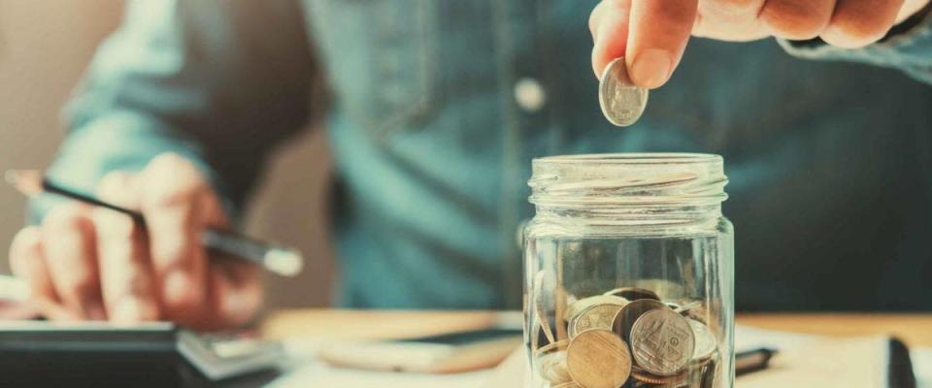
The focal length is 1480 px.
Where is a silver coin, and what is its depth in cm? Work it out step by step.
Position in the image: (620, 95)
Edge pixels: (612, 61), (628, 125)
Span in the image = √((628 - 612)² + (125 - 61)²) = 66 px
Physical span ≈ 2.5 cm
Depth = focal length × physical span / span in the image = 1480 × 2.5 / 66 = 56.1 cm
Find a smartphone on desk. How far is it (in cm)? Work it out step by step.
Position in the image: (427, 351)
Edge pixels: (320, 359), (520, 343)
Span in the image = √((520 - 320)² + (359 - 343)²) = 201 px
Physical span ≈ 9.3 cm
Depth = focal length × physical span / span in the image = 1480 × 9.3 / 201 = 68.5 cm
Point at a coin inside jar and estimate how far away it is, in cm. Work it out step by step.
Position in the image: (662, 341)
Edge pixels: (650, 310), (674, 373)
Span in the image = √((674 - 650)² + (373 - 310)²) = 67 px
Physical span ≈ 2.5 cm
Depth = focal length × physical span / span in the image = 1480 × 2.5 / 67 = 55.2 cm
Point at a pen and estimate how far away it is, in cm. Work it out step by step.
Position in the image: (208, 237)
Edge pixels: (7, 173), (301, 266)
Span in the image = √((301 - 7)² + (266 - 173)²) = 308 px
Physical span ≈ 16.3 cm
Depth = focal length × physical span / span in the image = 1480 × 16.3 / 308 = 78.3 cm
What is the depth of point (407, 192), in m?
1.00
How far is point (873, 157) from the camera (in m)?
0.92
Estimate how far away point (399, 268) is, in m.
1.03
